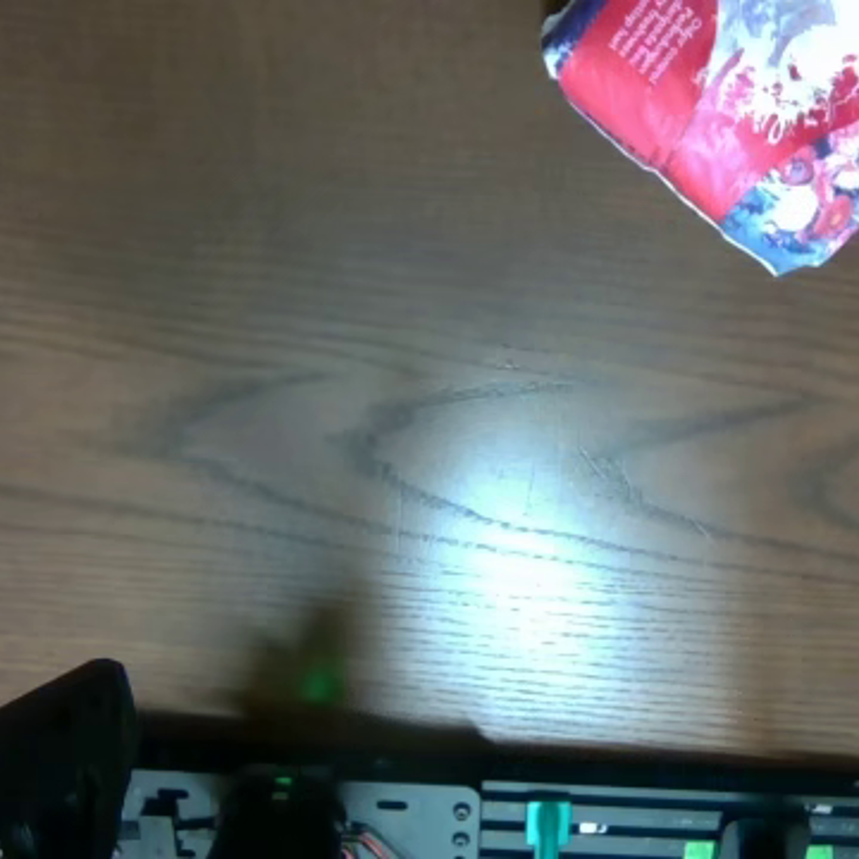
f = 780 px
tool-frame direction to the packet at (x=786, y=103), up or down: up
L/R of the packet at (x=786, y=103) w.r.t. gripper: right
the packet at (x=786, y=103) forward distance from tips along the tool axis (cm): 19.9
